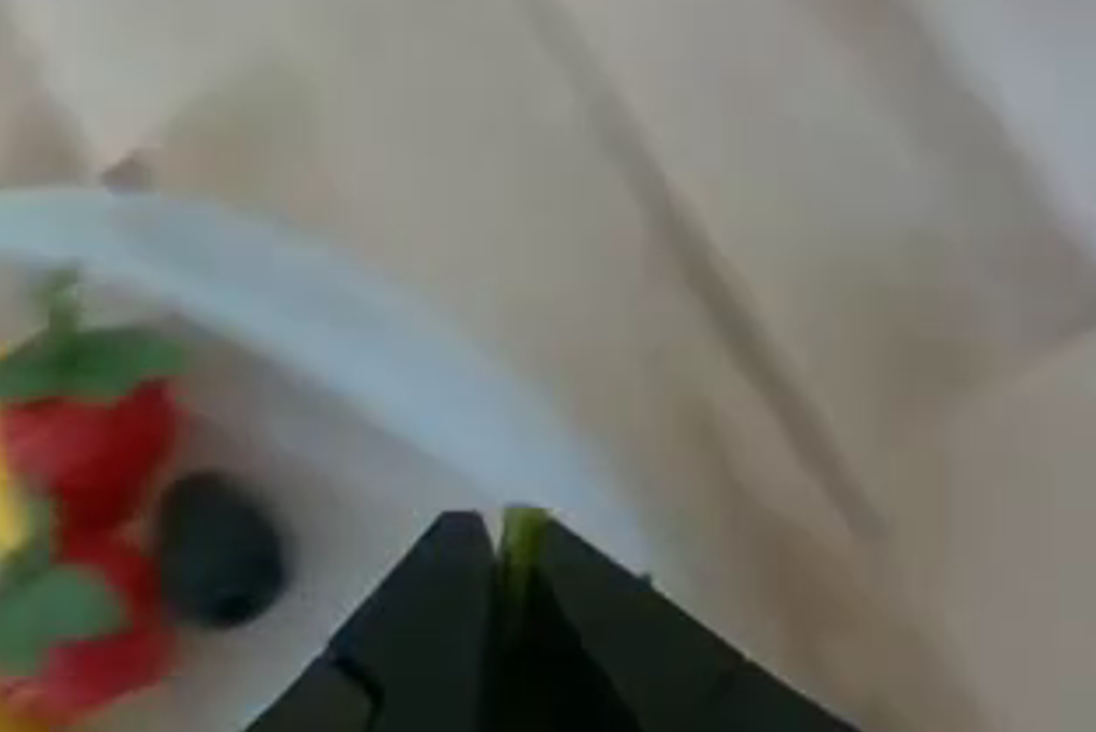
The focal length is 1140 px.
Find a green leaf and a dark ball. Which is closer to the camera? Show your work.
Green leaf: pixel (516, 558), depth ≈ 9.6 cm
Dark ball: pixel (218, 555), depth ≈ 18.4 cm
Depths: 9.6 < 18.4
Closer to the camera: green leaf
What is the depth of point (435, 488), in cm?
19.1
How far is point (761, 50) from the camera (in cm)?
16.7
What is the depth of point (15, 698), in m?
0.18
